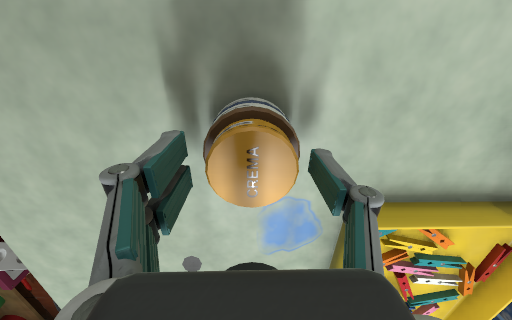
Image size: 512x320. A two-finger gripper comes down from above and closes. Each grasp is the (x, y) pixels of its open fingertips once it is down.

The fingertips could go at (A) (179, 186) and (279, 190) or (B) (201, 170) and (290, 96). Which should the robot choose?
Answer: B

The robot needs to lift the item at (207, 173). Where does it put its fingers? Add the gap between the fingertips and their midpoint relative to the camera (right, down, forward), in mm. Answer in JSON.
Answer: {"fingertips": [[192, 148], [309, 144]], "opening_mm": 90, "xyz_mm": [-3, -10, 154]}

